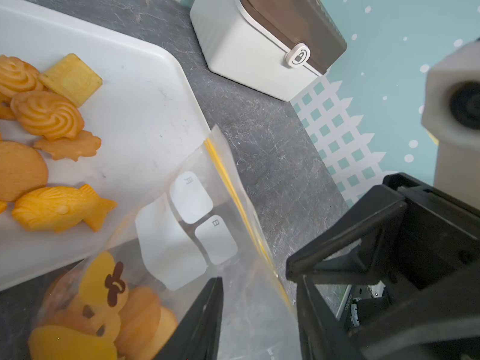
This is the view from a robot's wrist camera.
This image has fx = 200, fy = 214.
> left or right of the gripper, the brown lid at pixel (298, 21)?
Pretty sure it's right.
> Lateral offset, tool tip to the tray at pixel (144, 115)? Use inches.
6.0 inches left or so.
> How far ahead of the fingertips, along the gripper's axis, is the tray at pixel (144, 115)? Use inches.
8.3 inches along the approach axis.
